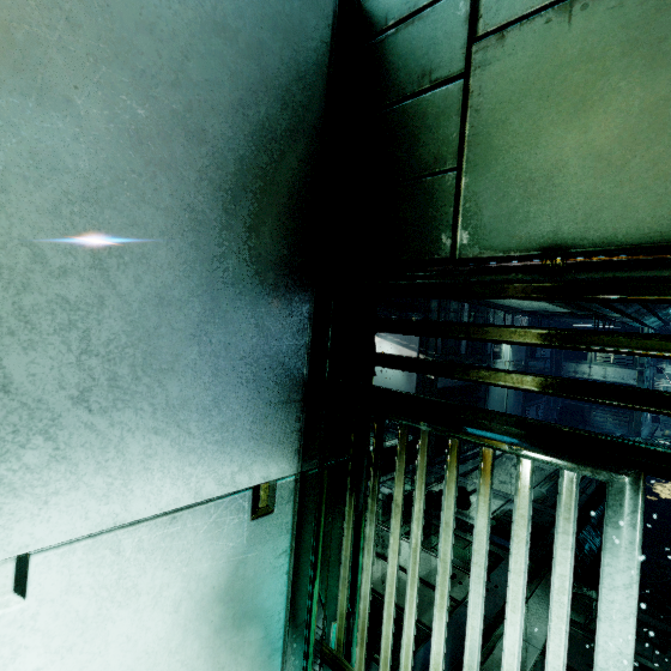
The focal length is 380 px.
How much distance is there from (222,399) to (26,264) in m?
0.87

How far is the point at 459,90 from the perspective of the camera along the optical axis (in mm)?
1727

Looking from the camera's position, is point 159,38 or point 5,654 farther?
point 159,38

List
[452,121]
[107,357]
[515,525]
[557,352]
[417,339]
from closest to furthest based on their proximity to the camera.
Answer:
[107,357] < [515,525] < [452,121] < [417,339] < [557,352]

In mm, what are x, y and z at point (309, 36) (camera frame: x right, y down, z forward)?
(-135, -1533, 1892)

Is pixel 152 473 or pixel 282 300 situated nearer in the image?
pixel 152 473

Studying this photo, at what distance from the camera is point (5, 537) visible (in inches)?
46.8

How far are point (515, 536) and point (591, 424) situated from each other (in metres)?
18.4

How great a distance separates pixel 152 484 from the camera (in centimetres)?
151

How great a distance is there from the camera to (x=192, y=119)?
1.49m

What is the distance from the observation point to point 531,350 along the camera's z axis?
1599 cm

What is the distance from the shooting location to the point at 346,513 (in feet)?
7.32

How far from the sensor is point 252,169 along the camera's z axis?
1.71m

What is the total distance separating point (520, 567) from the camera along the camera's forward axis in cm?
161

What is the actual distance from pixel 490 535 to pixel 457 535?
0.62 metres

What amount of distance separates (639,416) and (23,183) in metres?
19.8

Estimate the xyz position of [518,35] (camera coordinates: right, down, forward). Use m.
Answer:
(0.75, -1.25, 1.56)

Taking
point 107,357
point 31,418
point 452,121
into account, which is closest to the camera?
point 31,418

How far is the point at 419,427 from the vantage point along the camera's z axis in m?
1.93

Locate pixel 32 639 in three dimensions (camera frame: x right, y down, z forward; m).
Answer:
(-0.99, 0.99, 1.27)

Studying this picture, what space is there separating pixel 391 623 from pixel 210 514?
1105 mm

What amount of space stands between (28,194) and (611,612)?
238 cm

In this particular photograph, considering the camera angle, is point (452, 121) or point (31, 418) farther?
point (452, 121)
